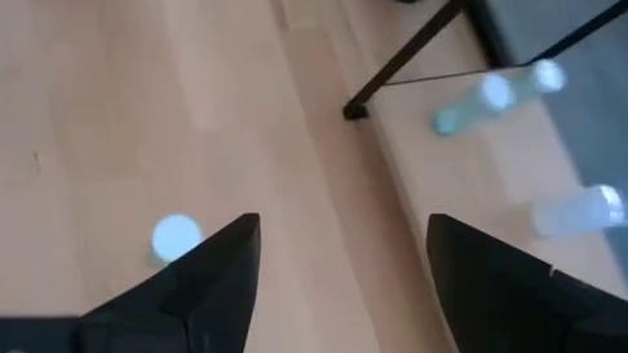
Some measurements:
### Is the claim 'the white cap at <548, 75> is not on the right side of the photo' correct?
no

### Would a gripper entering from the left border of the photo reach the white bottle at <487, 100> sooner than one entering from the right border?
no

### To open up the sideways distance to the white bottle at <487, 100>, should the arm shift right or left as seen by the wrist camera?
left

